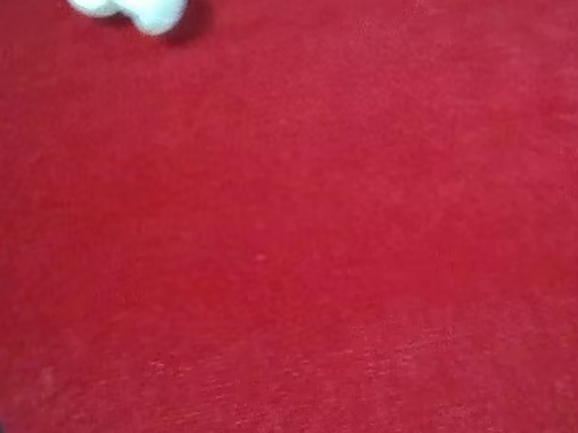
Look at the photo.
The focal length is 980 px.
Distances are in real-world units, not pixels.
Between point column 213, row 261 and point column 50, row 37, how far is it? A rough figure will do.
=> 14 cm.
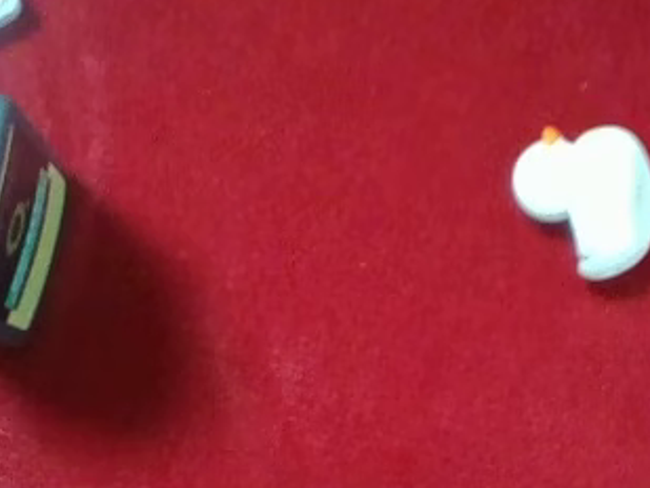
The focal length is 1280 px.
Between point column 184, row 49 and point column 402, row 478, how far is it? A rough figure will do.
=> 17 cm.
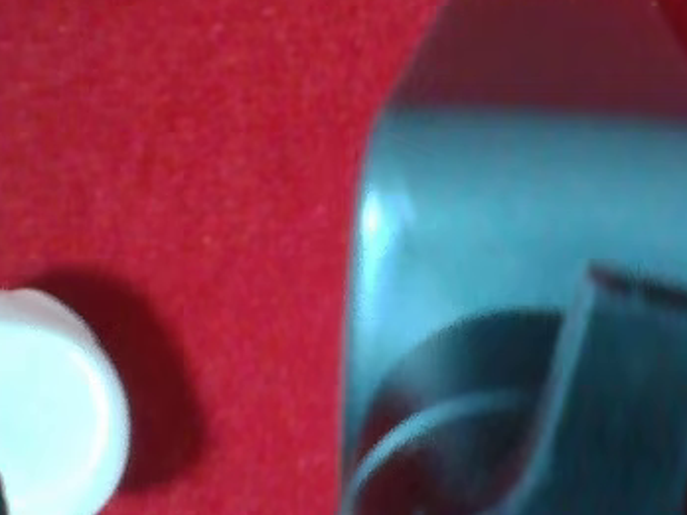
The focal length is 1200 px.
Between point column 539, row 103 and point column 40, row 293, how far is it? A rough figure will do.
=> 13 cm.
